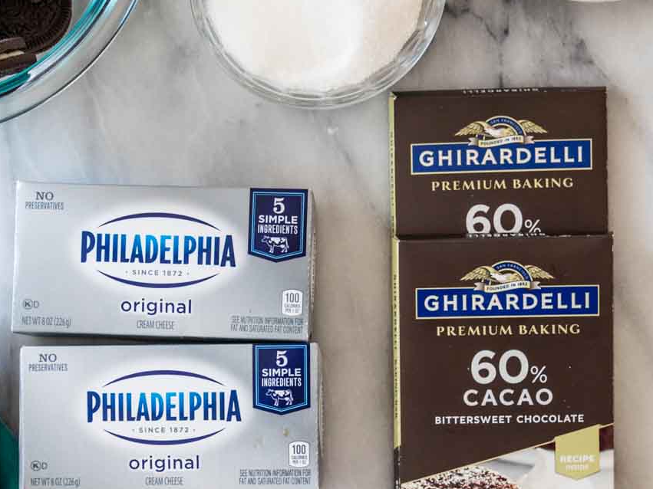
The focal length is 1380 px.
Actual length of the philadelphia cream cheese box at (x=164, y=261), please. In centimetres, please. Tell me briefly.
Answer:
Somewhere around 12.0 cm.
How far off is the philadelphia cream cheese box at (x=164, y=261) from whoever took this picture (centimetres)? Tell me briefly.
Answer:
Maybe 56.4 cm.
